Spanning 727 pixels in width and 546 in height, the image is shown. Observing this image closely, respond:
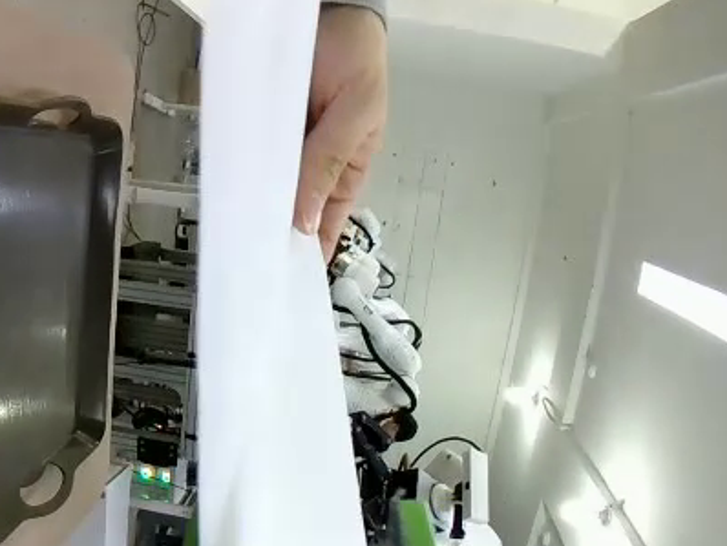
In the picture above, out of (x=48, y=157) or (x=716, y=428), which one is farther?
(x=716, y=428)

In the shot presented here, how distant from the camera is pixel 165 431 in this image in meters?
2.279

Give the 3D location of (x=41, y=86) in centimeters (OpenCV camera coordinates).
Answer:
(-29.4, -18.0, 54.9)

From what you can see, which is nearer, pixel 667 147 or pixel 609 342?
pixel 667 147

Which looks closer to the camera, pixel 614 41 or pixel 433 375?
pixel 614 41

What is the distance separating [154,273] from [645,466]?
2.345m

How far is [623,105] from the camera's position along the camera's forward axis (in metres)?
3.541

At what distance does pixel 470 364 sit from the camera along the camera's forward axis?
17.096ft

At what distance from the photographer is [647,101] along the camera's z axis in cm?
324.0

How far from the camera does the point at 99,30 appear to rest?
249.2 cm

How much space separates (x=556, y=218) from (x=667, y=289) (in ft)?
5.774

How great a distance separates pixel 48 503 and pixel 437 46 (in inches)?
160.30

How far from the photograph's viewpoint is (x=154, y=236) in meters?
3.499

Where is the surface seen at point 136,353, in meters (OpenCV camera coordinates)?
(-0.796, 0.276, 2.207)

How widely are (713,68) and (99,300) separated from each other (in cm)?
278.9

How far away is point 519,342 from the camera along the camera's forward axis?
5.031 metres

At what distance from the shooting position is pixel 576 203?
421.7cm

